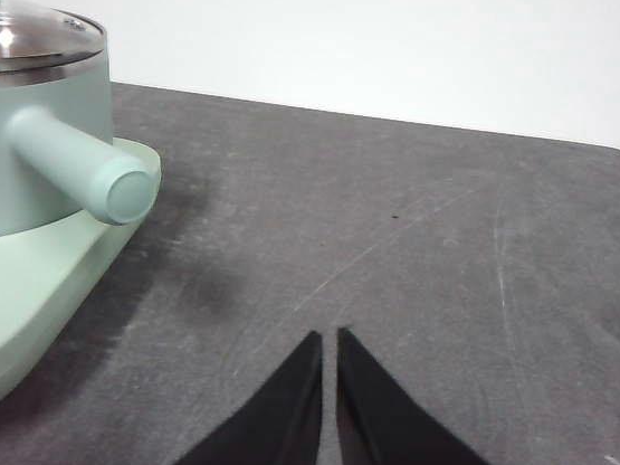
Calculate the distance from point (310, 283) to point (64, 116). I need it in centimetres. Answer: 18.5
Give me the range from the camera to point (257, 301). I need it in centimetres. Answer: 33.8
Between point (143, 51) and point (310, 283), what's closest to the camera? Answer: point (310, 283)
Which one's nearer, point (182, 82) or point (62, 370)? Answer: point (62, 370)
